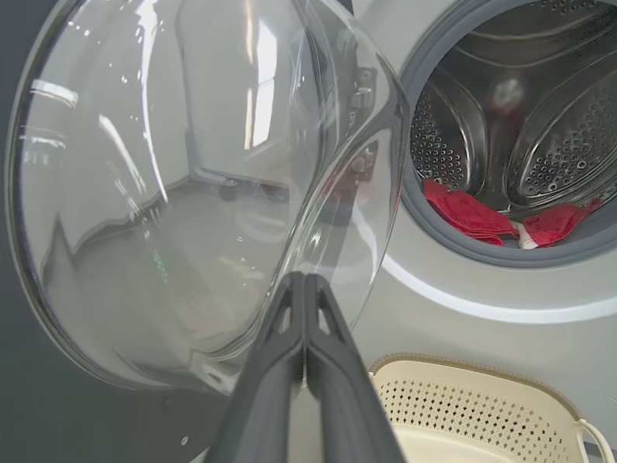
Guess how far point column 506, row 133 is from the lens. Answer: about 49.5 cm
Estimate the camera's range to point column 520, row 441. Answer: about 53.9 cm
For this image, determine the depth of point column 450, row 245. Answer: about 51.2 cm
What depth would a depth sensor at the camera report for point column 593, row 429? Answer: about 43.7 cm
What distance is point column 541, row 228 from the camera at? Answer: about 48.5 cm
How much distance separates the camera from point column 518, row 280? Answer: about 50.2 cm
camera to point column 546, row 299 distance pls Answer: about 49.5 cm
